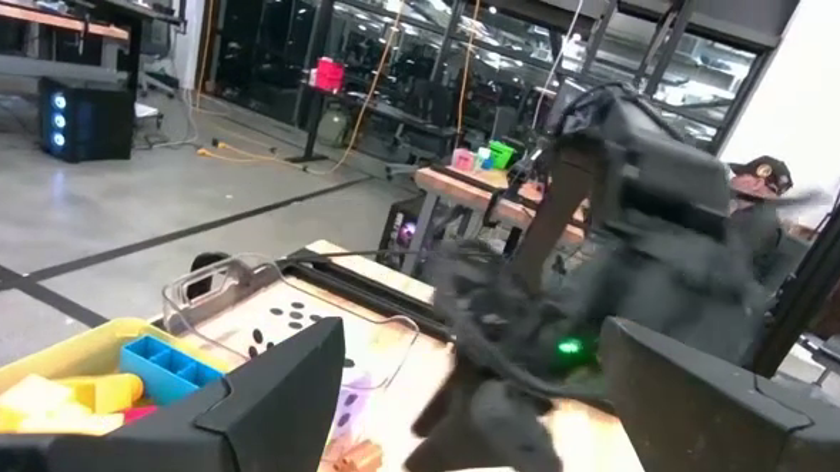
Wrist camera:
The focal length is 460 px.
Question: Say whether I should move up or down, in my camera's view, to point at the yellow block near (32, 399).
1) down
2) up
Answer: 1) down

Question: fingertips to the yellow block near (32, 399), forward component along the gripper's axis only?
1) 31 inches
2) 8 inches
3) 16 inches
4) 4 inches
Answer: 2) 8 inches

Question: Based on this wrist cam shot, is the yellow block near (32, 399) left of where the TCP is now?
1) Yes
2) No
Answer: 1) Yes

